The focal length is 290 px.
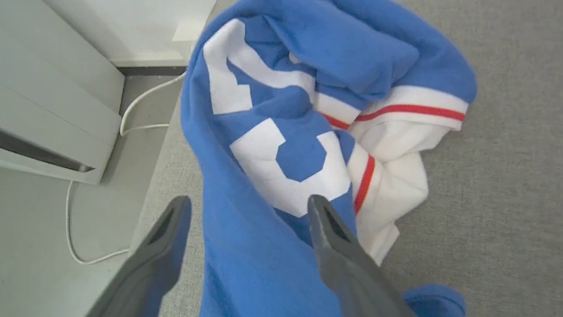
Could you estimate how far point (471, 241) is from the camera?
0.568 ft

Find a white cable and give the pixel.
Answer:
(67, 222)

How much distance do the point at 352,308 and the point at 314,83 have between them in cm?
14.5

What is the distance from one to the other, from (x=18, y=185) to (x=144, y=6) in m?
0.688

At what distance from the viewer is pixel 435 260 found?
6.86 inches

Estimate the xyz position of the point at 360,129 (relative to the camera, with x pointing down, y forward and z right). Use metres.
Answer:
(-0.019, 0.197, 0.052)

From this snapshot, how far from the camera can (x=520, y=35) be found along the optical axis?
0.221 m

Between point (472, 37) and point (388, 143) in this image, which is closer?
point (388, 143)

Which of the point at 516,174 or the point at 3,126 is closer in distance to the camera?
the point at 516,174

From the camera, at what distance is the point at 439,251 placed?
175 mm

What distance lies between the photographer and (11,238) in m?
0.750

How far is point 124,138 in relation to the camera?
2.611 feet

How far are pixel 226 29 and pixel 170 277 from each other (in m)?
0.144

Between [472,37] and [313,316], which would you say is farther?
[472,37]

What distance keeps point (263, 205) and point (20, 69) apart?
0.642m

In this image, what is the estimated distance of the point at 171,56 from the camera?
0.814 m

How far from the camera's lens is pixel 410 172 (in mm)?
178

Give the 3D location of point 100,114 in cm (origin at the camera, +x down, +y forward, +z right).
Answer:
(-11.5, 71.0, -46.9)
